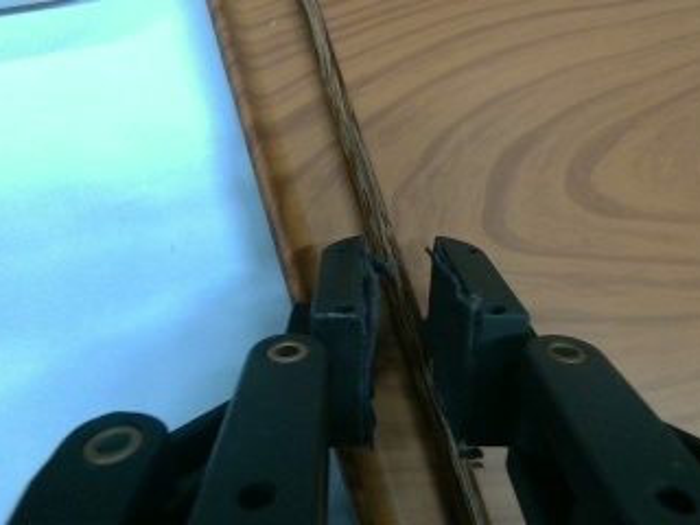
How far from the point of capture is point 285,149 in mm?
122

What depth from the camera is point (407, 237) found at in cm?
11.9

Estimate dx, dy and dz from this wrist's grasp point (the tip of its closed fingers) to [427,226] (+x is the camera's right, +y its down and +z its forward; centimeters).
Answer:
(0.9, -1.7, 0.7)

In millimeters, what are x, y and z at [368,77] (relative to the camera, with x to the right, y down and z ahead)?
(5, -51, 131)

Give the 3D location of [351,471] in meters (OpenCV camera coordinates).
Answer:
(0.000, 0.042, 0.096)

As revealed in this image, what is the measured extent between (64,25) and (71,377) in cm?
9.5

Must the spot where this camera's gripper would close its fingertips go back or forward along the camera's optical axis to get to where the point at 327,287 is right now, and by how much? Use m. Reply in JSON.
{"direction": "back", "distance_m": 0.033}

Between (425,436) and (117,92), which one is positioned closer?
(425,436)

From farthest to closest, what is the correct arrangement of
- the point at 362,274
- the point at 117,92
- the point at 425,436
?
the point at 117,92 → the point at 425,436 → the point at 362,274

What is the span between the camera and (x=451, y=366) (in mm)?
81

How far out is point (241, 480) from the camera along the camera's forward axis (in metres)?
0.05

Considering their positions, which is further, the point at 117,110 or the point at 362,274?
the point at 117,110

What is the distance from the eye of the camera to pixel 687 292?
0.12 meters

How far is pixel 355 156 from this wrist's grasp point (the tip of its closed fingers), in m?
0.04

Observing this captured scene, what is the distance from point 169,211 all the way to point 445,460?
8.8 cm

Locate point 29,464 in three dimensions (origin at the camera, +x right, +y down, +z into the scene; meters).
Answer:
(-0.068, 0.043, 0.101)

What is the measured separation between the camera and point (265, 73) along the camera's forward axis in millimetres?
128

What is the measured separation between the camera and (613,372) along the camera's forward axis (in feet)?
0.21

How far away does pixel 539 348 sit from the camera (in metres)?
0.07

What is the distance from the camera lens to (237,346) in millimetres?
112

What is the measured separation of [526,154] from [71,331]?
12.3cm

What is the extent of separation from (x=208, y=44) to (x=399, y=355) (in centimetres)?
10.0

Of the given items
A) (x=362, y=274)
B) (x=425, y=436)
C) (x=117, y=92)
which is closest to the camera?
(x=362, y=274)

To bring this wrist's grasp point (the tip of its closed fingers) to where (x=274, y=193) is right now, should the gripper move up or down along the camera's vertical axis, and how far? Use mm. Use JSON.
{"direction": "up", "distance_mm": 24}

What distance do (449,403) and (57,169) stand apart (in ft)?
0.36

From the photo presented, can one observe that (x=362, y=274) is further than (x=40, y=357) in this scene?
No

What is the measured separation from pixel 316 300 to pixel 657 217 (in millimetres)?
105
